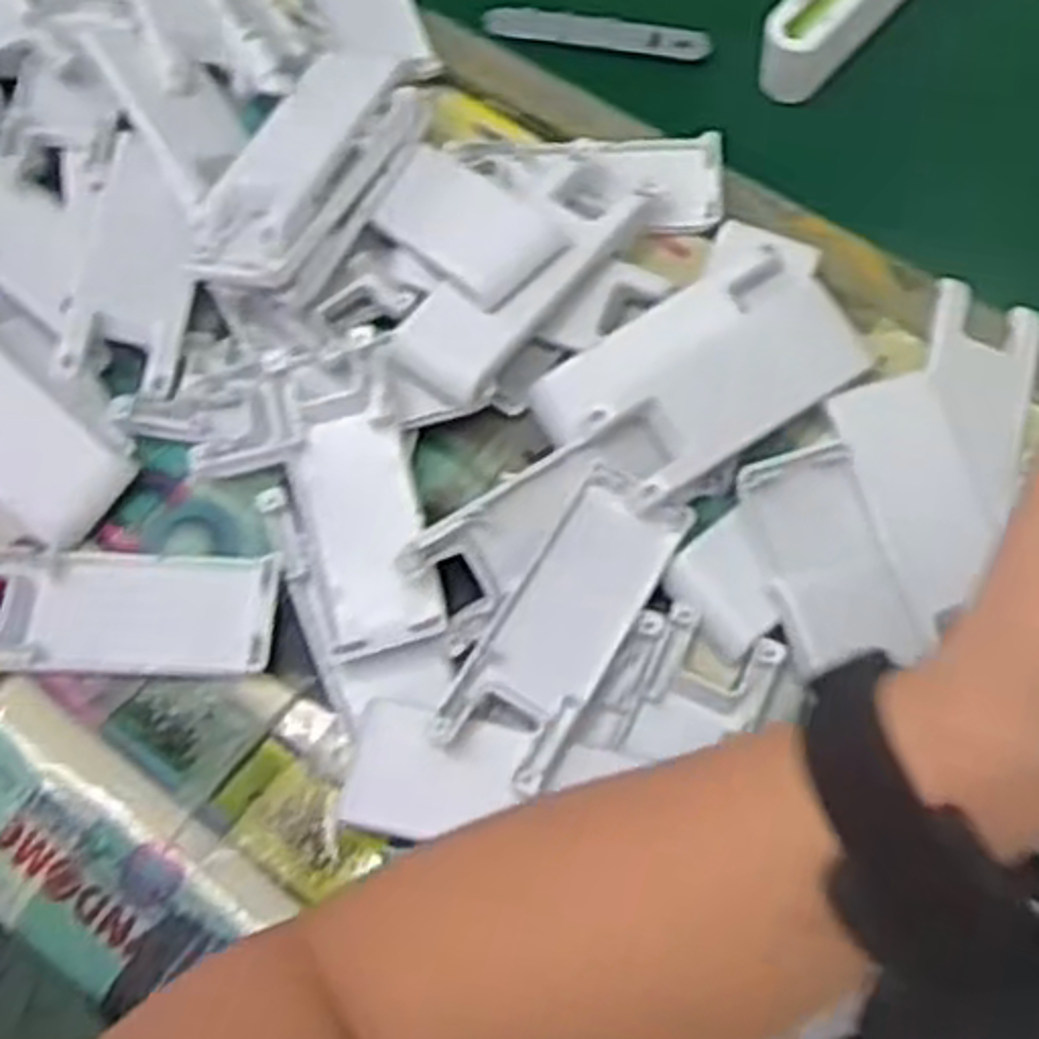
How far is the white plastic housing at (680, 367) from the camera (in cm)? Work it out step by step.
Edges: (558, 446), (807, 266)
Actual span ≈ 10.6 cm
Span in the image = sqrt((807 - 558)^2 + (446 - 266)^2) = 307 px
Focal length ≈ 1350 px
Depth = focal length * actual span / span in the image = 1350 * 10.6 / 307 = 46.6 cm
